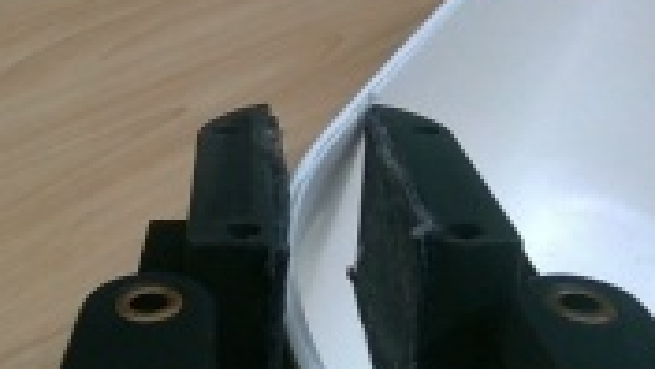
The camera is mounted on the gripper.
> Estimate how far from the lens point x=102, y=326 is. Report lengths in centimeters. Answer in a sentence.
Its depth is about 6.6 cm.
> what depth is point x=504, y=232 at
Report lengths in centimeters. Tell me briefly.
Close to 7.8 cm.
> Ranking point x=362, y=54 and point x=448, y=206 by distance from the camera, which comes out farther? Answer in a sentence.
Point x=362, y=54 is further.
